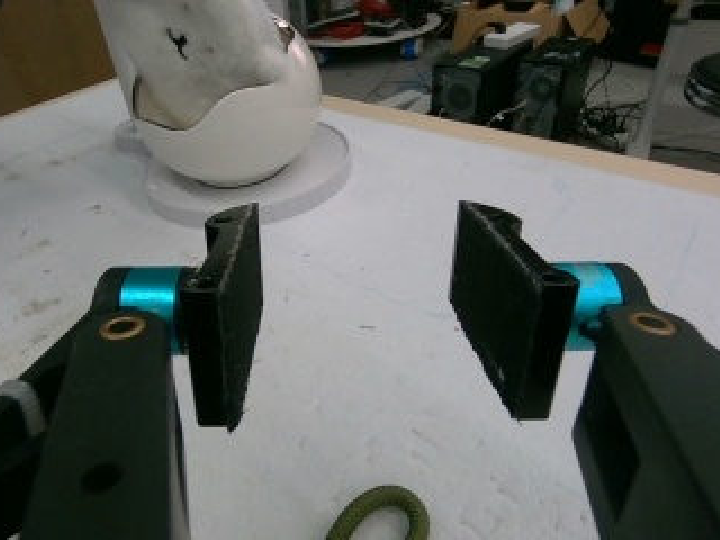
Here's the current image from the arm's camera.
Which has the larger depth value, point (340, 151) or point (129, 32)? point (340, 151)
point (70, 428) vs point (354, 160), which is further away point (354, 160)
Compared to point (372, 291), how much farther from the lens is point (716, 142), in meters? 1.486 m
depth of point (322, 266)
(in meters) 0.297 m
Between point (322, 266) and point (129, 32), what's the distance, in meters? 0.187 m
